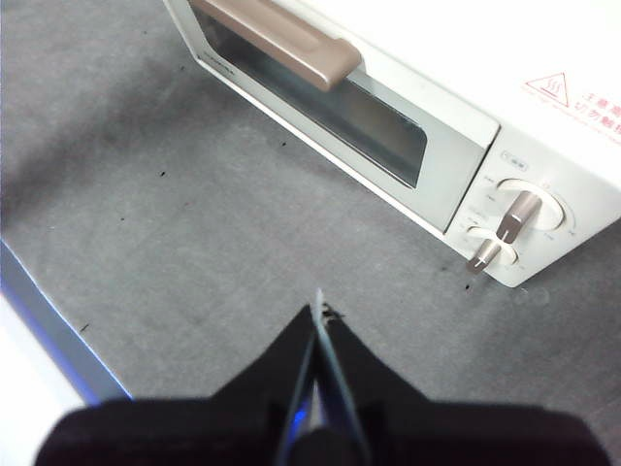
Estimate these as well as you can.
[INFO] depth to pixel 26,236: 16.5in
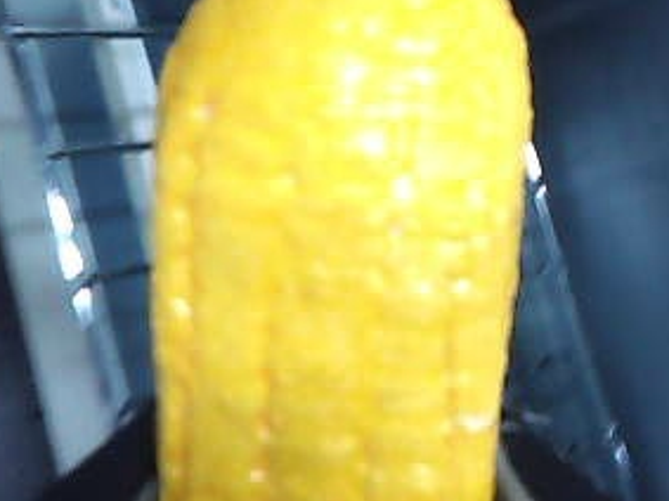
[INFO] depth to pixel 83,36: 9.9in
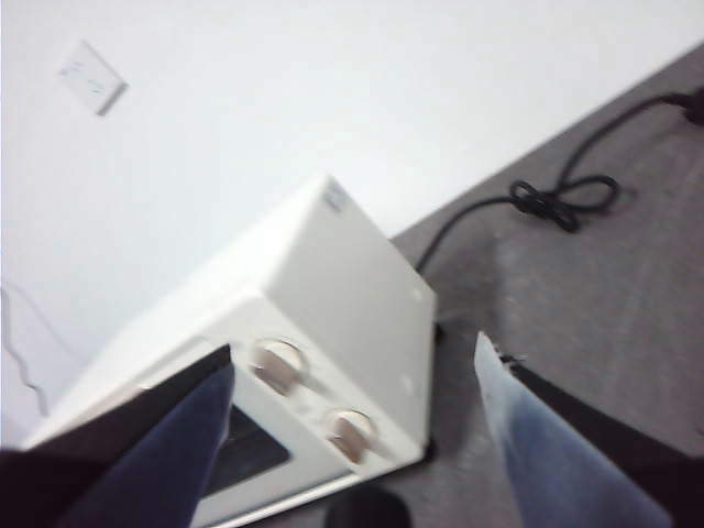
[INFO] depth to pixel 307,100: 29.9in
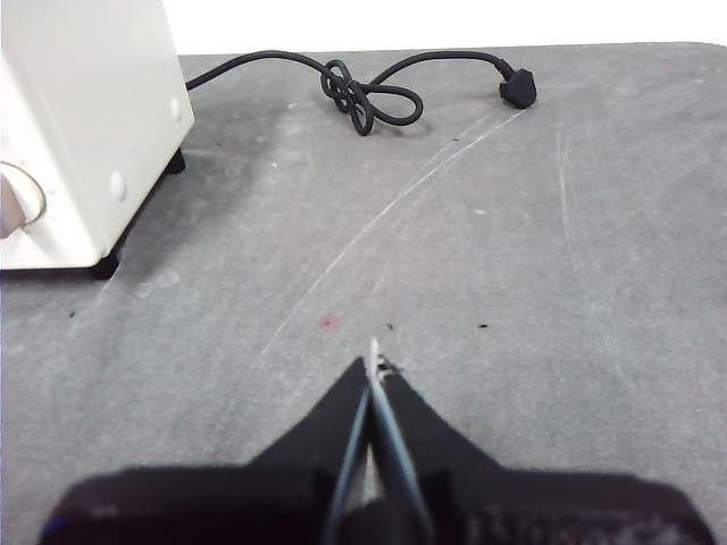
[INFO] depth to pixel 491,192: 15.8in
